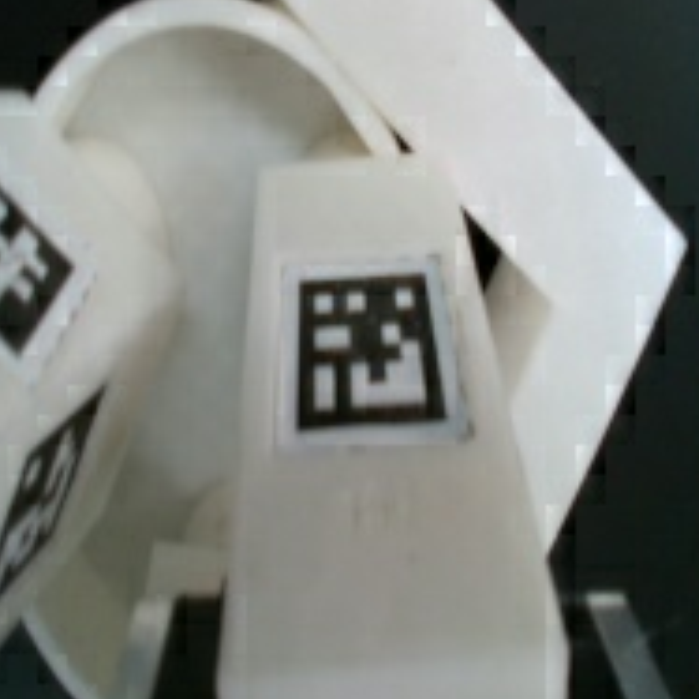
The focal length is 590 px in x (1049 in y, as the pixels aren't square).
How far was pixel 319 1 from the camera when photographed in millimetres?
103

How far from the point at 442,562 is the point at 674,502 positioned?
13.1 cm

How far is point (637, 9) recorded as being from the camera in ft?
0.45

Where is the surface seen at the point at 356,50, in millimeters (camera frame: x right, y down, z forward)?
(1, -30, 106)

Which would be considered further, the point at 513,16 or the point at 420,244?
the point at 513,16

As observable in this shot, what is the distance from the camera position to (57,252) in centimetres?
9.3

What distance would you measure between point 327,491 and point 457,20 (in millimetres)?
61

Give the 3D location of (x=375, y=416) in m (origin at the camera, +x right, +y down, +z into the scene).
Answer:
(0.003, 0.005, 0.073)

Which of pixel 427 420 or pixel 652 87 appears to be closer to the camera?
pixel 427 420

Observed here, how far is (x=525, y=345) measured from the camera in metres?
0.12

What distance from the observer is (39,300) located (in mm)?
85

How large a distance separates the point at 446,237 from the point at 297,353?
0.086 feet

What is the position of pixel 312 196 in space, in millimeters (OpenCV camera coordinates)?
(-6, -14, 95)

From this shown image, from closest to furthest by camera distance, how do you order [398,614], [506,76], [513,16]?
[398,614]
[506,76]
[513,16]

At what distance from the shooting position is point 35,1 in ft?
0.42

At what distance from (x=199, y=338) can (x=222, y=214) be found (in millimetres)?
18

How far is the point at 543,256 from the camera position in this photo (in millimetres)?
117

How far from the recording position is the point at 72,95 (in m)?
0.11

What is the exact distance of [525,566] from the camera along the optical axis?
0.06 m

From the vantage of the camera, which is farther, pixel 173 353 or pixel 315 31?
pixel 173 353

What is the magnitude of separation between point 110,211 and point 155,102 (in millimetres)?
22

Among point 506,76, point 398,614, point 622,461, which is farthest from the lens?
point 622,461
